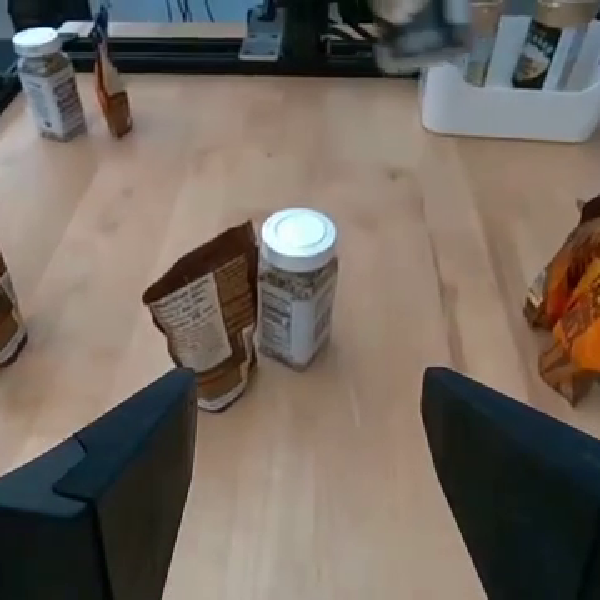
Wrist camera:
Excluding the object nearer the left edge of the view, which one remains, the brown sachet located at column 202, row 297 or the white-lidded jar located at column 297, row 234?
The white-lidded jar

If a finger tracing straight across the picture must touch the white-lidded jar located at column 297, row 234 before the brown sachet located at column 202, row 297, does it start from the left or right?
Right

